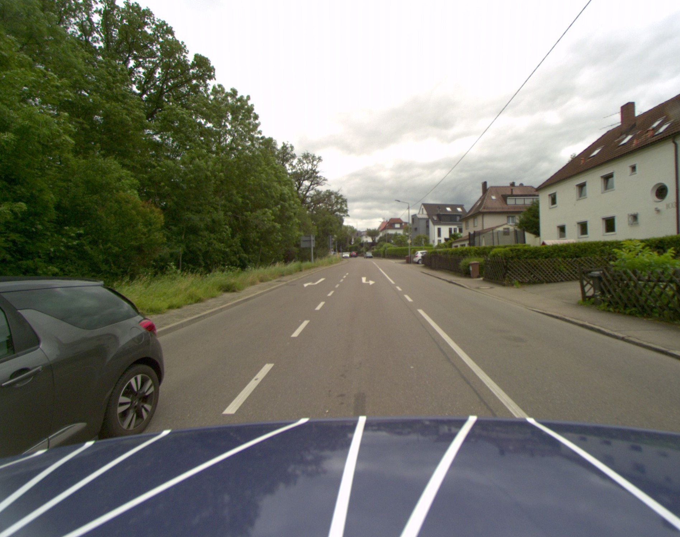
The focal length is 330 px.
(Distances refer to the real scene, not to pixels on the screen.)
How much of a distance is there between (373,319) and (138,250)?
1181 cm

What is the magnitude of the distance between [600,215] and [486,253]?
31.1 feet

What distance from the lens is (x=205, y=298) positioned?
11748 millimetres

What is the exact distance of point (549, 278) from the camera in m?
13.0

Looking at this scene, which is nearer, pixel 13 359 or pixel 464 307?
pixel 13 359

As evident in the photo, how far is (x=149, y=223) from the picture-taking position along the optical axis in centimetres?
1468

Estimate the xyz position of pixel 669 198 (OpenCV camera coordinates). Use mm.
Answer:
(17283, -3667, 15722)

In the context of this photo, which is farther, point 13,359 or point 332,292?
point 332,292

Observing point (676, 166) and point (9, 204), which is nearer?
point (9, 204)

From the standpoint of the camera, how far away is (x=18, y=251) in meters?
10.8

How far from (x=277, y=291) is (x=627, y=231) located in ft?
68.6

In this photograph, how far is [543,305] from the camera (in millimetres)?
9415

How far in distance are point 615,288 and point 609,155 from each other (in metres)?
19.1

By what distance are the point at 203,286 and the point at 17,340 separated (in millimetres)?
10115

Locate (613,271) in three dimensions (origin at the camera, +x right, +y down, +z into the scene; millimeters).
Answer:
(7366, 74, 8267)

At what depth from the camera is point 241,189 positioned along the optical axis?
989 inches

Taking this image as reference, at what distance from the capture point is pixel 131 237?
14028 mm

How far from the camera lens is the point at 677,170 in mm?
15219

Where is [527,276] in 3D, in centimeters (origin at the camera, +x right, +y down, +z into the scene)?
(794, 36, 1326)

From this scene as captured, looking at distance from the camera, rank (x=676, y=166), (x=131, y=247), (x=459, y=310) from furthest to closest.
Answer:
(x=676, y=166), (x=131, y=247), (x=459, y=310)

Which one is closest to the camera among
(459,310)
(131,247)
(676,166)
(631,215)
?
(459,310)

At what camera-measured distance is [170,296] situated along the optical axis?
10333mm

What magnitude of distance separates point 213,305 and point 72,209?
29.0 ft
